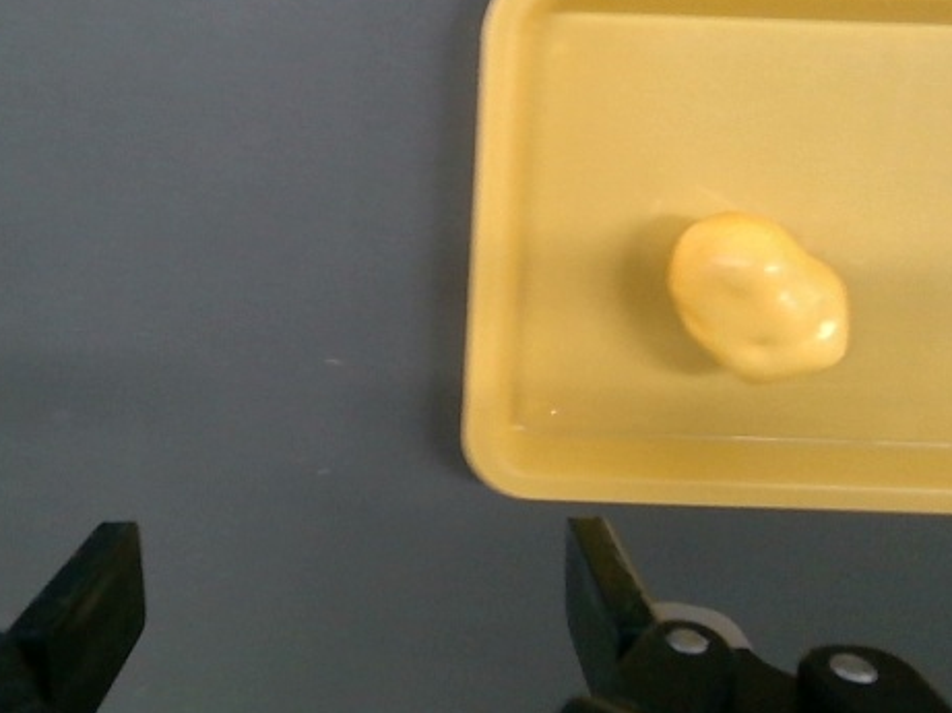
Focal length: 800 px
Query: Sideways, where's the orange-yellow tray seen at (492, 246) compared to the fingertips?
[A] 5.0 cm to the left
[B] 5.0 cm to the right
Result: B
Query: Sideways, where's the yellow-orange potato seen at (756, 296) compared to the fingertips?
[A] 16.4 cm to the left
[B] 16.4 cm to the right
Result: B
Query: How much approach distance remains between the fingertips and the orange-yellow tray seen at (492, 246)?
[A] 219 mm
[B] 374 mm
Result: A
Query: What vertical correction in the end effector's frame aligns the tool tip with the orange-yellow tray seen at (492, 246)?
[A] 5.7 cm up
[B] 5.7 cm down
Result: A
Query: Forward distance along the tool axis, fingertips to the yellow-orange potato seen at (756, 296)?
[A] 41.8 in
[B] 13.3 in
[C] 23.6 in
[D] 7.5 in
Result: D
